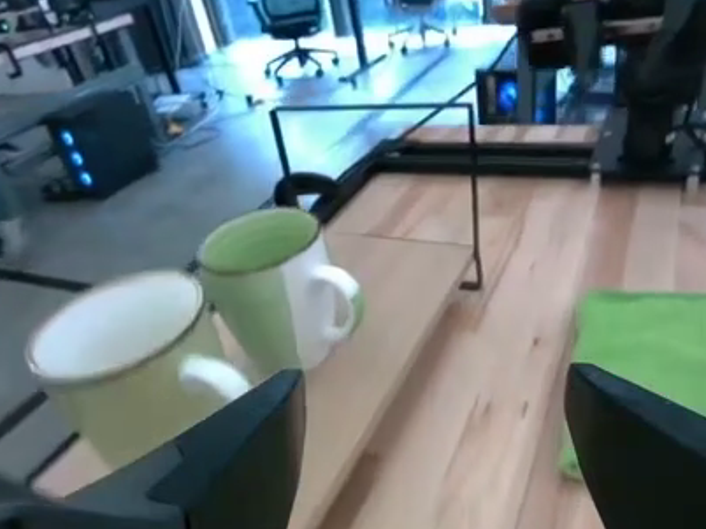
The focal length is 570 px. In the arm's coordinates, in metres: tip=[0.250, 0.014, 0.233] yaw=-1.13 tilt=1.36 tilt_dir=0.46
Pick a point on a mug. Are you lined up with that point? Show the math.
Mug: pixel (125, 362)
Spot straight below the gripper: below the image
Gap right in the image: about -0.157 m
Gap up in the image: about 0.152 m
Image right, in the arm's axes = (cos(yaw), sin(yaw)) = (cos(-1.13), sin(-1.13)) = (0.427, -0.904)
Image up, in the arm's axes = (-sin(yaw), cos(yaw)) = (0.904, 0.427)
Move = gap right * image right + gap up * image up = -0.157 * (0.427, -0.904) + 0.152 * (0.904, 0.427) = (0.070, 0.207) m
Goal = tip + move = (0.250, 0.014) + (0.070, 0.207) = (0.320, 0.221) m
Distance to move = sqrt(0.070^2 + 0.207^2) = 0.219 m
Lined up (within 0.02 m)? 0.219 >= 0.02, so no
